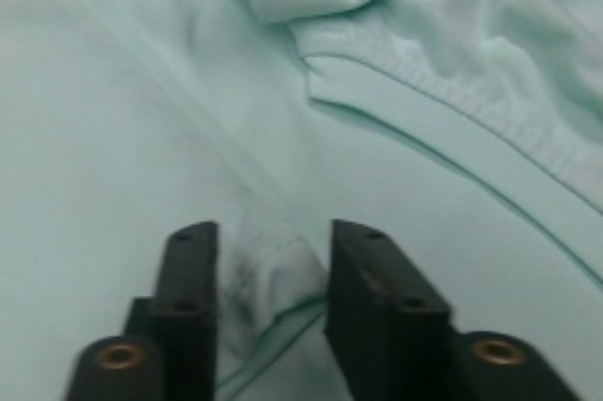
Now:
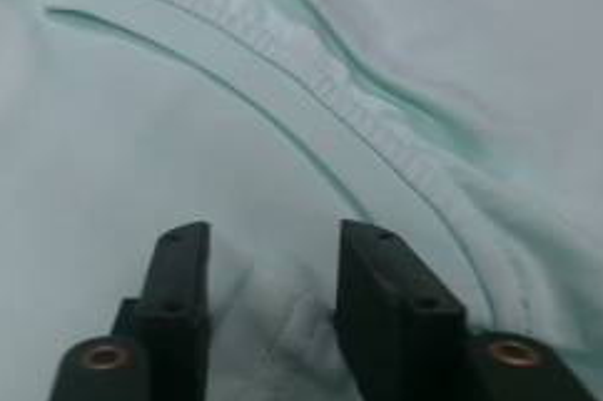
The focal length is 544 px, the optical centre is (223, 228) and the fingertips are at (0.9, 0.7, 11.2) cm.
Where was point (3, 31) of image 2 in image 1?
[265, 117]
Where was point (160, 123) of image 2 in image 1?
[444, 245]
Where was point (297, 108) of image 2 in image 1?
out of view
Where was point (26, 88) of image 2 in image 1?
[293, 187]
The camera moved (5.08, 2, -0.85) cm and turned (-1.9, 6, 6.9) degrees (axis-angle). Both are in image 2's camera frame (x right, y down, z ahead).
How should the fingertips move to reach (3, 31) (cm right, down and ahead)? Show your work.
In image 1: (265, 117)
Lens distortion: small
Without the rotation = (265, 117) rotated by (1.9, -6, -6.9) degrees = (193, 97)
Disparity in x = 193 − 3 = 190 px
Pixels from centre = 193 − 223 = -30 px
Depth = (focal length × move right − pixels from centre × move ahead) ÷ disparity = (544 × 5.08 − (-30) × (-0.85)) ÷ 190 = (2763.52 − 25.5) ÷ 190 = 2738.02 ÷ 190 = 14.4 cm
Right of the camera = (x − centre x) × depth ÷ focal length = (3 − 223) × 14.4 ÷ 544 = -5.8 cm
Down from the camera = (y − centre y) × depth ÷ focal length = (31 − 228) × 14.4 ÷ 544 = -5.2 cm
From the fingertips = (right, down, depth) − fingertips = (-5.8, -5.2, 14.4) − (0.9, 0.7, 11.2) = (-6.7, -5.9, 3.2) cm
Would the fingertips close on that exact spot? no
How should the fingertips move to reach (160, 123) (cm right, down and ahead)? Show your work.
In image 1: (444, 245)
Lens distortion: small
Without the rotation = (444, 245) rotated by (1.9, -6, -6.9) degrees = (380, 204)
Disparity in x = 380 − 160 = 220 px
Pixels from centre = 380 − 223 = 157 px
Depth = (focal length × move right − pixels from centre × move ahead) ÷ disparity = (544 × 5.08 − 157 × (-0.85)) ÷ 220 = (2763.52 − (-133.45)) ÷ 220 = 2896.97 ÷ 220 = 13.2 cm
Right of the camera = (x − centre x) × depth ÷ focal length = (160 − 223) × 13.2 ÷ 544 = -1.5 cm
Down from the camera = (y − centre y) × depth ÷ focal length = (123 − 228) × 13.2 ÷ 544 = -2.5 cm
From the fingertips = (right, down, depth) − fingertips = (-1.5, -2.5, 13.2) − (0.9, 0.7, 11.2) = (-2.4, -3.2, 2.0) cm
Would the fingertips close on that exact spot? no
